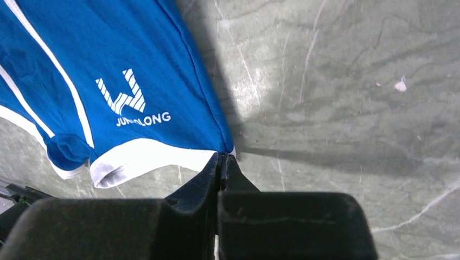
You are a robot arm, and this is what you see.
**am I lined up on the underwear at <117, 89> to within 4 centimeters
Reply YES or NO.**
NO

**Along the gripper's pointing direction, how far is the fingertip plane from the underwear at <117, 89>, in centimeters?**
4.3 centimeters

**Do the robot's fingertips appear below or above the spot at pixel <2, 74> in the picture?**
below

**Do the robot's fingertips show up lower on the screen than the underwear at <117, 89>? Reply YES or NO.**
YES

